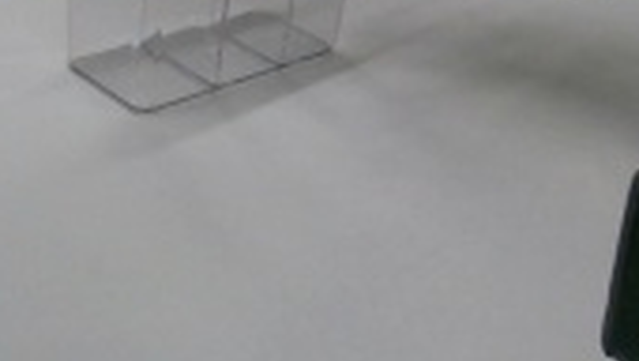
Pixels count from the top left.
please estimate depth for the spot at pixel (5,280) Depth: 9.4 in.
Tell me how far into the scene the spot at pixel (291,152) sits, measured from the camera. Close to 13.0 in.
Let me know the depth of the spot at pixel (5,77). Somewhere near 13.5 in.
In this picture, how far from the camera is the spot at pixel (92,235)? Estimated at 10.5 in.
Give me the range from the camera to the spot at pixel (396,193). About 12.5 in.
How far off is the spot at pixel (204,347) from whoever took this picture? Roughly 9.2 in from the viewpoint.
